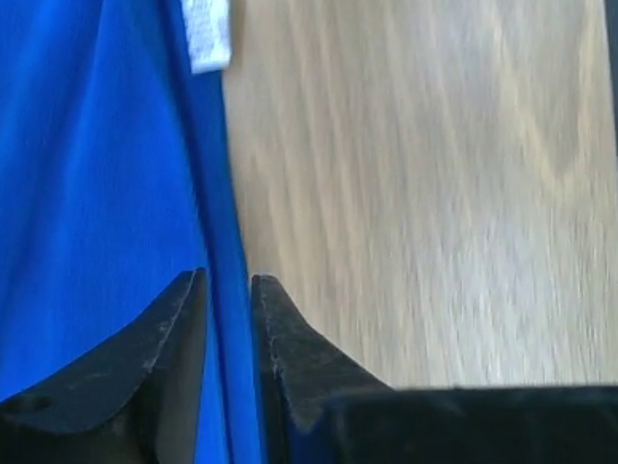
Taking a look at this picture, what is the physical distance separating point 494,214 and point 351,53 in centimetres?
6.8

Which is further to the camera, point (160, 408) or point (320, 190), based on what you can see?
point (320, 190)

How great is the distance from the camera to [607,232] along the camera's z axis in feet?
0.668

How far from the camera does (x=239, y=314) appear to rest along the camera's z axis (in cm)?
20.7

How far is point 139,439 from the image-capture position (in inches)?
2.59

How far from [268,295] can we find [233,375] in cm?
9.4

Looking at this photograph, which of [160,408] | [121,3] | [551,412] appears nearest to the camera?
[551,412]

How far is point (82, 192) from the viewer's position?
0.200 meters

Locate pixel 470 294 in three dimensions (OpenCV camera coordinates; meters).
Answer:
(0.052, 0.020, 0.207)

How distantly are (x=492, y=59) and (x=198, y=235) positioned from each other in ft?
0.354

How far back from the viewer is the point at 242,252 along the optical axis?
0.206 meters

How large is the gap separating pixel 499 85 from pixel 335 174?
0.188 feet

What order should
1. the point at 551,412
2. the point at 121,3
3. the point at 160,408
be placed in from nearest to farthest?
the point at 551,412, the point at 160,408, the point at 121,3

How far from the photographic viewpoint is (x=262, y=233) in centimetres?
20.5

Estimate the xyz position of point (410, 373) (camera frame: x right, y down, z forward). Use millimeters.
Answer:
(33, 47, 212)

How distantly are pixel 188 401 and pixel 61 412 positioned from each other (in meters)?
0.044

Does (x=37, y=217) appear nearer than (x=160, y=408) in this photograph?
No

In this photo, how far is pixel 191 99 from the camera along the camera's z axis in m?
0.197

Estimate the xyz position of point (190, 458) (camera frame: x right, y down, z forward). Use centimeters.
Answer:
(-2.2, 4.1, 11.2)

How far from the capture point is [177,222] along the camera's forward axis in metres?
0.202

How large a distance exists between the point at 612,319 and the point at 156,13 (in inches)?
6.88

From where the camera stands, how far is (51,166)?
19.8 cm

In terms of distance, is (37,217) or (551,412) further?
(37,217)
